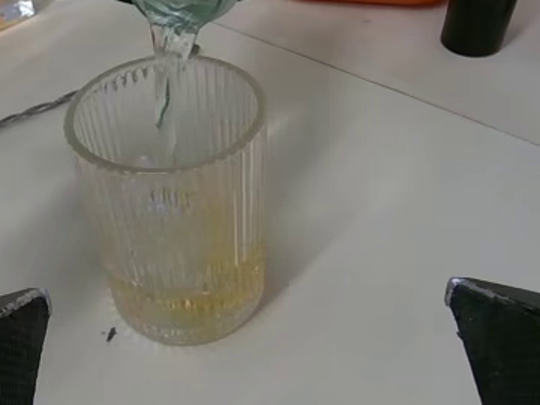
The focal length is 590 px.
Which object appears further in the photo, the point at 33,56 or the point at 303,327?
the point at 33,56

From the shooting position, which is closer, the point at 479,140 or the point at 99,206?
the point at 99,206

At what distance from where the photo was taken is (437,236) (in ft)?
0.918

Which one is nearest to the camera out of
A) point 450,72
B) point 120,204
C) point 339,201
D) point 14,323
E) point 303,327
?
point 14,323

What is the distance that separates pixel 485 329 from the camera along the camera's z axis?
96 millimetres

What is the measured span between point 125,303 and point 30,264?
0.063m

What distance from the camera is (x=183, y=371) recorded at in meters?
0.221

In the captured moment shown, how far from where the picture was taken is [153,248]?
0.186 meters

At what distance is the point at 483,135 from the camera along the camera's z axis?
337mm

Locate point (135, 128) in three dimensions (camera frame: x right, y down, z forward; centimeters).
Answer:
(-5.0, -2.7, 21.7)

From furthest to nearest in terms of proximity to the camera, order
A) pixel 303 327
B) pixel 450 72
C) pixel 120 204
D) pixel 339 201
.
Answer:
pixel 450 72 > pixel 339 201 > pixel 303 327 > pixel 120 204

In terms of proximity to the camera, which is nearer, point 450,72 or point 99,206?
point 99,206

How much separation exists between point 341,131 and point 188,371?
6.70 inches

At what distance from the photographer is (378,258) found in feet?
0.879

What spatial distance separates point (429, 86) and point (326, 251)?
0.153m

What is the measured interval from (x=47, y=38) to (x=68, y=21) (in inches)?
1.02

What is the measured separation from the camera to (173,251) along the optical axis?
18.8 cm

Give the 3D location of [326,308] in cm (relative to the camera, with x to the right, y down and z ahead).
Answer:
(2.3, 4.4, 24.6)

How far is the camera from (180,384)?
21.7 cm

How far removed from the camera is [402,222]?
0.285 m

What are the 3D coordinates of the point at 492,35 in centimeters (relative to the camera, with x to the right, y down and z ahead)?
(13.2, -10.0, 38.3)
